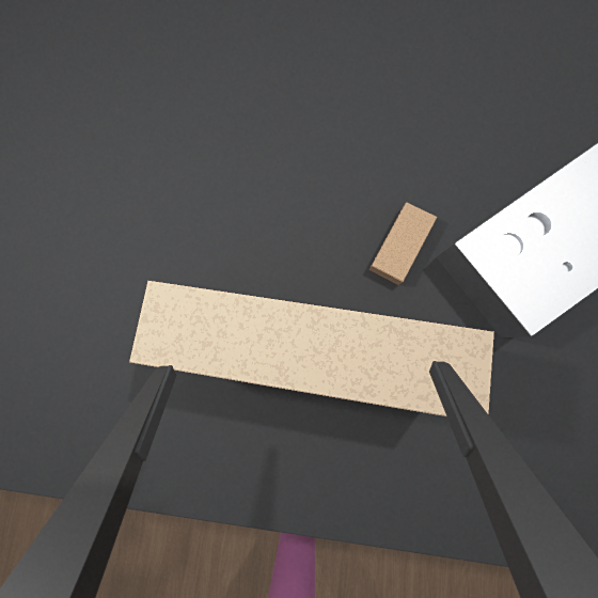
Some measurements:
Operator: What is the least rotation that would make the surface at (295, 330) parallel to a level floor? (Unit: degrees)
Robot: 0
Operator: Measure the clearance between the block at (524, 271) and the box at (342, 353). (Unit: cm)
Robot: 5
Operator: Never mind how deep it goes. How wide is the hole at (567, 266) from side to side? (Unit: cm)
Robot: 1
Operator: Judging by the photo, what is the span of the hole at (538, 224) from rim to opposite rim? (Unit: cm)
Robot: 2
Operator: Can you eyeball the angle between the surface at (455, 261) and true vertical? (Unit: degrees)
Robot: 0
